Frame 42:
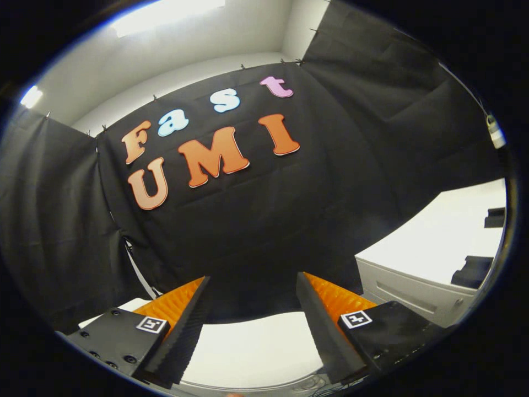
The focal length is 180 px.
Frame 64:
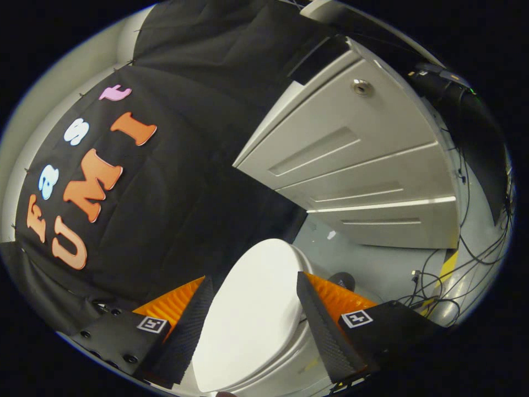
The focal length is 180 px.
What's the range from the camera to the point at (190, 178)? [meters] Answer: 0.864 m
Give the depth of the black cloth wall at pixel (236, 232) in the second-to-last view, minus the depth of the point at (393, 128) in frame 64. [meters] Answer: 0.835 m
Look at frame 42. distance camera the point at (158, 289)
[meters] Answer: 0.970 m
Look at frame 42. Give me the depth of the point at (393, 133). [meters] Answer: 0.908 m
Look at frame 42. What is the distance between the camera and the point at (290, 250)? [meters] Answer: 0.947 m
